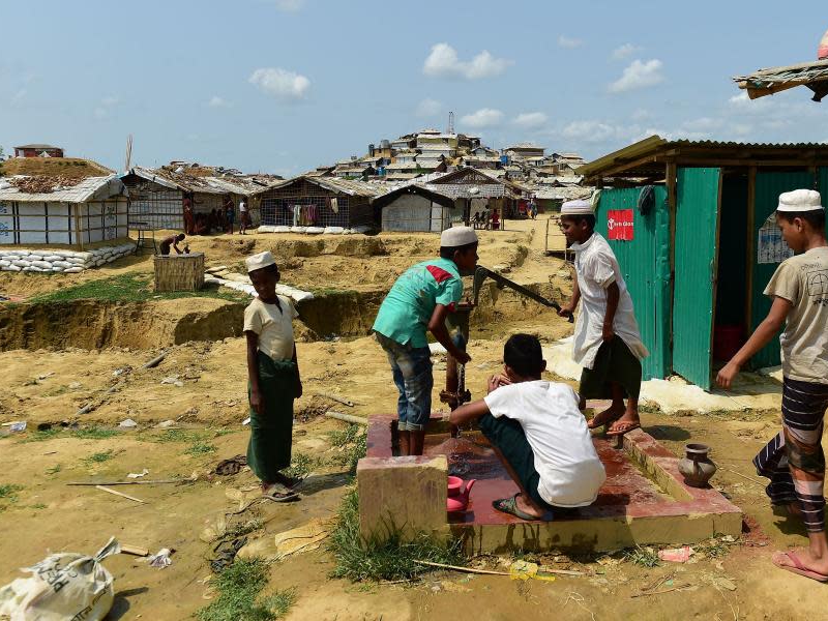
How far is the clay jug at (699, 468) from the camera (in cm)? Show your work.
Endpoints: (697, 442), (697, 487)
Physical size ≈ 25.7 cm
Size in the image = 487 − 442 = 45 px
Focal length ≈ 690 px
Depth = focal length × physical size ÷ size in the image = 690 × 25.7 ÷ 45 = 394.1 cm
